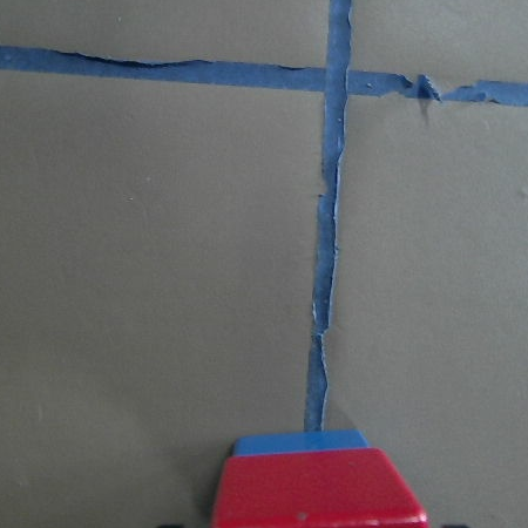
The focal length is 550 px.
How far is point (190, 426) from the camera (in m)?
0.22
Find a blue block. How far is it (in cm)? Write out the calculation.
Location: (298, 442)
Opposite edges: (234, 446), (364, 438)
Apparent size = sqrt((364 - 234)**2 + (446 - 438)**2) = 130 px
Actual size ~ 5.0 cm
Distance from the camera = focal length * actual size / apparent size = 550 * 5.0 / 130 = 21.2 cm
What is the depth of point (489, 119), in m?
0.23
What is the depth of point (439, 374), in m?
0.22
